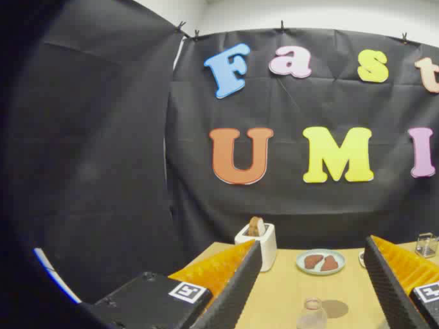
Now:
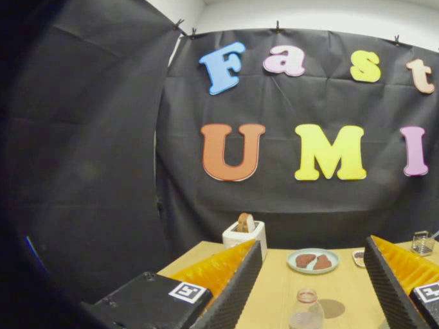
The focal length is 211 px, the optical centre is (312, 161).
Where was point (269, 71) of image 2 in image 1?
[275, 73]
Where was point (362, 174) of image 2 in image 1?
[369, 176]
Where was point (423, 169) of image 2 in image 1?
[431, 170]
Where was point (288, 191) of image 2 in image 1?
[297, 194]
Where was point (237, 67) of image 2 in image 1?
[243, 70]
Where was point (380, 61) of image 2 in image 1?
[387, 60]
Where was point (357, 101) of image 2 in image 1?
[364, 102]
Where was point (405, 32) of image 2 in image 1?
[413, 29]
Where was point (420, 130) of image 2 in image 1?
[427, 131]
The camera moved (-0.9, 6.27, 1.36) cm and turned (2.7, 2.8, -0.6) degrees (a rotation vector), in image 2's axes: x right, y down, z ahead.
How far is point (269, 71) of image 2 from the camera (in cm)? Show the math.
Match in image 1: (275, 73)
Lens distortion: too large to triangulate
Depth by eye ≈ 101.4 cm
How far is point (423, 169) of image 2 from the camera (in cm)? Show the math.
Match in image 1: (431, 170)
Lens distortion: too large to triangulate
Depth by eye ≈ 102.7 cm
